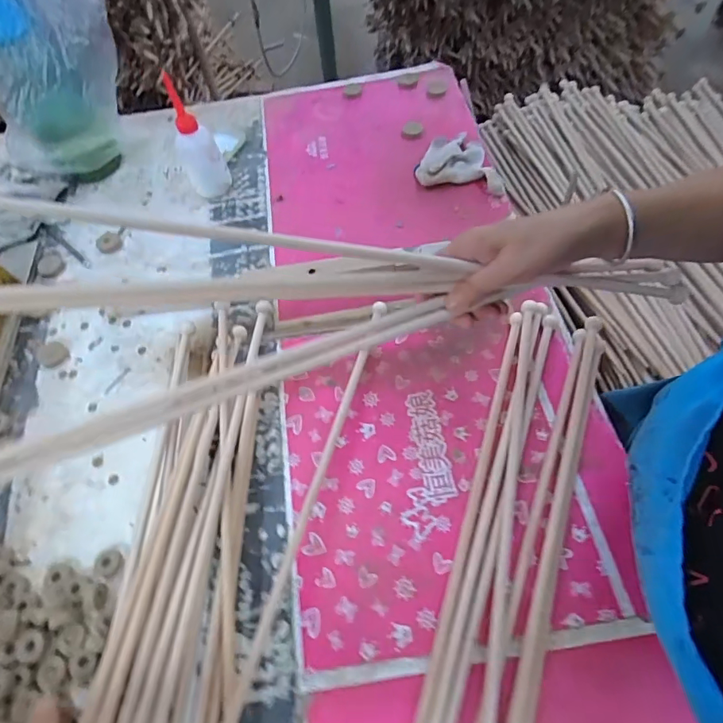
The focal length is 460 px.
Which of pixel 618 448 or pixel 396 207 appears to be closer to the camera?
pixel 618 448

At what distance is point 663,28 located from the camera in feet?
4.713

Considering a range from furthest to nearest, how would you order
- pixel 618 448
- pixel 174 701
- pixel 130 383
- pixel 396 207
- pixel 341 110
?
pixel 341 110, pixel 396 207, pixel 130 383, pixel 618 448, pixel 174 701

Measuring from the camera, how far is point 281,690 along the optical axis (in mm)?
400

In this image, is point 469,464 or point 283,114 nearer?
point 469,464

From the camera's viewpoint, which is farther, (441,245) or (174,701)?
(441,245)

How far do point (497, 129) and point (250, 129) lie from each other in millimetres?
528

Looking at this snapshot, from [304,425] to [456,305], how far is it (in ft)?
0.750

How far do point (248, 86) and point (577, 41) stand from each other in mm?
1126

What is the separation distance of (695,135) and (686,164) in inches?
2.47

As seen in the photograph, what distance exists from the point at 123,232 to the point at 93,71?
210 mm

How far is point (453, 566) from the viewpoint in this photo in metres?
0.439

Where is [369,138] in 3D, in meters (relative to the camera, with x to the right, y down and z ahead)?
(0.012, -0.368, 0.758)

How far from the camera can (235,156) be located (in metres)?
0.764

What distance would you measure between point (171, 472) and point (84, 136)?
544 mm

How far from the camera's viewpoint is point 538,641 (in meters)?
0.402

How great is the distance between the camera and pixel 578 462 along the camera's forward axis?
1.552ft

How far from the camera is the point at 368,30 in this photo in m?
1.417

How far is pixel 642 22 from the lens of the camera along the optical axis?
4.575 ft

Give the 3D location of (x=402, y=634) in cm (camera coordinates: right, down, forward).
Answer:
(3.7, 24.7, 41.5)

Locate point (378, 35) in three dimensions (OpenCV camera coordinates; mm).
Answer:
(53, -1016, 1430)

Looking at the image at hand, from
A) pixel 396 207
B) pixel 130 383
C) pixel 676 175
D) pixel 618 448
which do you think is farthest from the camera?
pixel 676 175

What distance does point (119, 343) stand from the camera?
1.971ft
